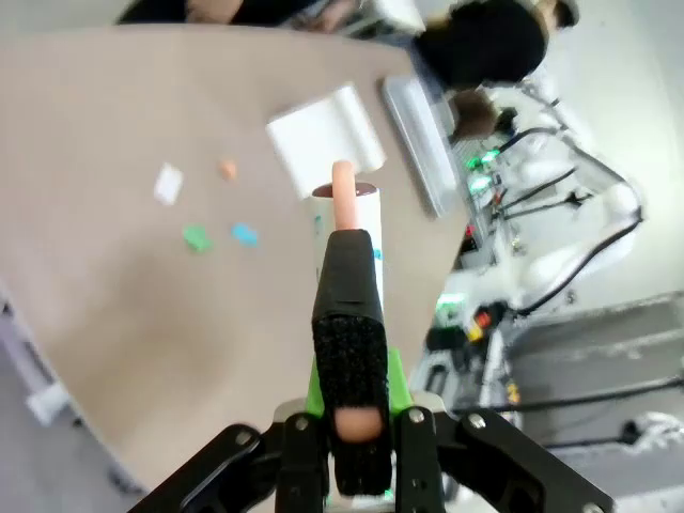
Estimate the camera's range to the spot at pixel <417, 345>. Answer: 678 mm
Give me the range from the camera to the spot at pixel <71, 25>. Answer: 833 mm
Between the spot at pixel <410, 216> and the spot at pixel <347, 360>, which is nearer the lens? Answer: the spot at pixel <347, 360>
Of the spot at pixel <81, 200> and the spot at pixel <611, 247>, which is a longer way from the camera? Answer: the spot at pixel <611, 247>
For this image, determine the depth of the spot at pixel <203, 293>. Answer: 316 mm
